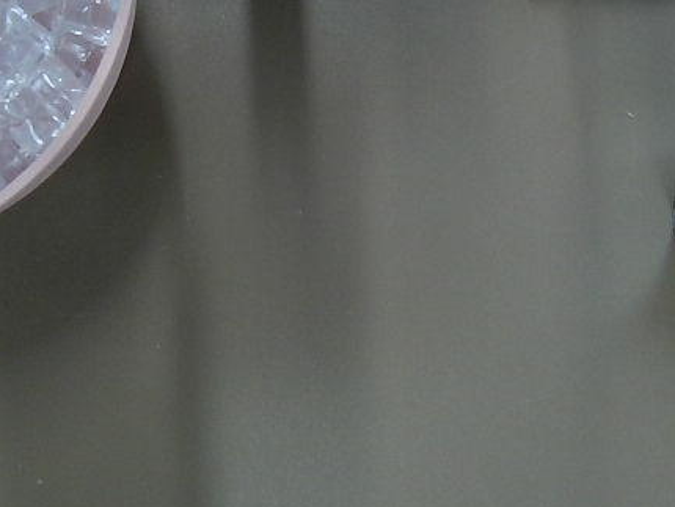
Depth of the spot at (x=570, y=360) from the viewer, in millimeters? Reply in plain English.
Measured from the camera, the spot at (x=570, y=360) is 329 millimeters away.
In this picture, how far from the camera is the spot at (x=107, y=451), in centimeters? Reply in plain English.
Seen from the camera, the spot at (x=107, y=451) lies at a depth of 31.2 centimeters.
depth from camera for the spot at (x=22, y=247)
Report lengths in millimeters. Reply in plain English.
Looking through the camera, the spot at (x=22, y=247) is about 306 millimeters away.
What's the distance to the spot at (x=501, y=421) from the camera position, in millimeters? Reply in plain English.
The estimated depth of the spot at (x=501, y=421) from the camera is 327 millimeters.
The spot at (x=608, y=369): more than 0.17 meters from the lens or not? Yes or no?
Yes
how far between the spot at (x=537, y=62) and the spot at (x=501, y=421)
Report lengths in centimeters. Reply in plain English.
Taking depth into account, the spot at (x=537, y=62) and the spot at (x=501, y=421) are 15.8 centimeters apart.
